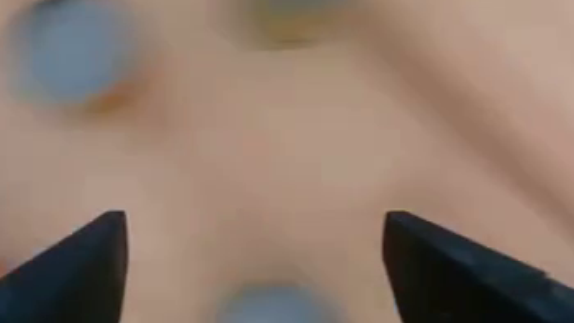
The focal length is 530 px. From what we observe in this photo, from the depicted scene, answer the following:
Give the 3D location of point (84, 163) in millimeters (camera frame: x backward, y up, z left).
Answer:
(-290, -1, 115)

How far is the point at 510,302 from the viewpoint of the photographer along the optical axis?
0.242 ft

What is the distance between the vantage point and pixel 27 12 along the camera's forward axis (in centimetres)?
29.7

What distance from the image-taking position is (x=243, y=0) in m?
0.314

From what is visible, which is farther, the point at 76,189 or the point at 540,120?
the point at 540,120

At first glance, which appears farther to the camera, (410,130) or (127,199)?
(410,130)

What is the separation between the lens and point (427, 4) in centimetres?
32.7

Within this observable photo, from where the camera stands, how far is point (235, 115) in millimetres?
304

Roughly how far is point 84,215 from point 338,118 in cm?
15.4

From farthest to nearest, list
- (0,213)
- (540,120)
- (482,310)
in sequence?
(540,120) → (0,213) → (482,310)

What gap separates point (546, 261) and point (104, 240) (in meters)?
0.288

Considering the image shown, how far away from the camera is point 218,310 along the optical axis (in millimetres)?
289

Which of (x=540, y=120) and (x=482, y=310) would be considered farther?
(x=540, y=120)

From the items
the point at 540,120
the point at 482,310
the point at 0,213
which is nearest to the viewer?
the point at 482,310

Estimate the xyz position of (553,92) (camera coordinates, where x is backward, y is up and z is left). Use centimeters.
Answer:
(-32.9, 4.0, -15.2)

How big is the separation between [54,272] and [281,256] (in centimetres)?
22.9

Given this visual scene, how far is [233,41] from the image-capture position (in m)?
0.310

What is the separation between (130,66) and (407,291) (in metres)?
0.242

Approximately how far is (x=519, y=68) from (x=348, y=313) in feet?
0.568

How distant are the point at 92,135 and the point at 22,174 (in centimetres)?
4.6

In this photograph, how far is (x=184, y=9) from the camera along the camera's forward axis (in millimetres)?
309

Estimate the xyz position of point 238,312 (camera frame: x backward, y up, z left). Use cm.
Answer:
(-28.1, -7.9, 2.6)

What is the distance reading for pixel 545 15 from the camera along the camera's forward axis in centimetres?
33.5
